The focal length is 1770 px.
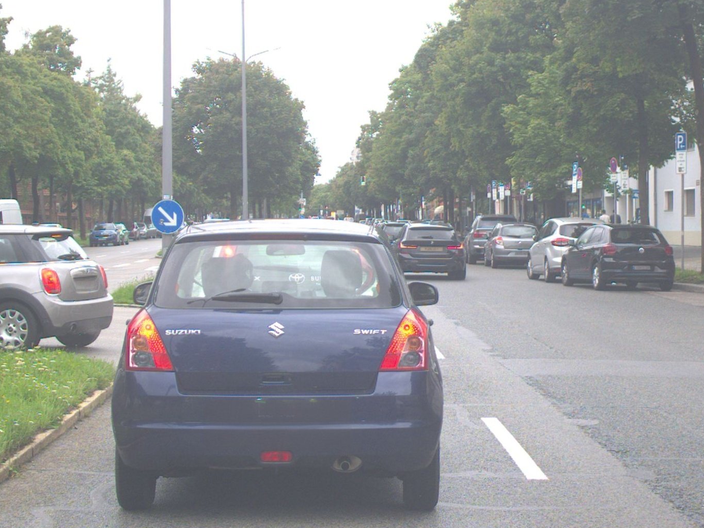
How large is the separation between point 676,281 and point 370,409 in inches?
1210

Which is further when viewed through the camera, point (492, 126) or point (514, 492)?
point (492, 126)

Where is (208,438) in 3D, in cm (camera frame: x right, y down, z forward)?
(-69, 84, 860)

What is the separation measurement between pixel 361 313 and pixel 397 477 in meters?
0.85

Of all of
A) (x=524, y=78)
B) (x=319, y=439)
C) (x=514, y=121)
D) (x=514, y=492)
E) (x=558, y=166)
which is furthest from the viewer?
(x=514, y=121)

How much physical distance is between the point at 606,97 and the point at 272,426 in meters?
38.1

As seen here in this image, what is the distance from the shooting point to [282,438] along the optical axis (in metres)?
8.61

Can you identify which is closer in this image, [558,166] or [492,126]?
[558,166]

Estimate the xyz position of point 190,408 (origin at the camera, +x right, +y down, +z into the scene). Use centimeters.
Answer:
(-79, 70, 864)

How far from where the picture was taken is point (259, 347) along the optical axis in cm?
863

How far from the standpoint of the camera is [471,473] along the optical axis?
1061 cm

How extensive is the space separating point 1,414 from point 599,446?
4.00 meters

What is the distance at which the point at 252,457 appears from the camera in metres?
8.58

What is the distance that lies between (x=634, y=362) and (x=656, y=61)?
22.9m

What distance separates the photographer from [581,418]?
541 inches

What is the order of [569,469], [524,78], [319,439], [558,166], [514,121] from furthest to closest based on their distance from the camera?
[514,121] → [524,78] → [558,166] → [569,469] → [319,439]

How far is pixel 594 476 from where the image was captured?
34.7 ft

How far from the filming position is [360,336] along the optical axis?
870 centimetres

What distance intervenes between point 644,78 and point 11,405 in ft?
114

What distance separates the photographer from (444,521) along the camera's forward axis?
350 inches

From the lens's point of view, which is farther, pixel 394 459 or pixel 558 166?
pixel 558 166

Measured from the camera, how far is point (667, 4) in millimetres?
37218

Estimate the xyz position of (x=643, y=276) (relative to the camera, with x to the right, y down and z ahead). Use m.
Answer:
(6.25, 0.27, 37.88)
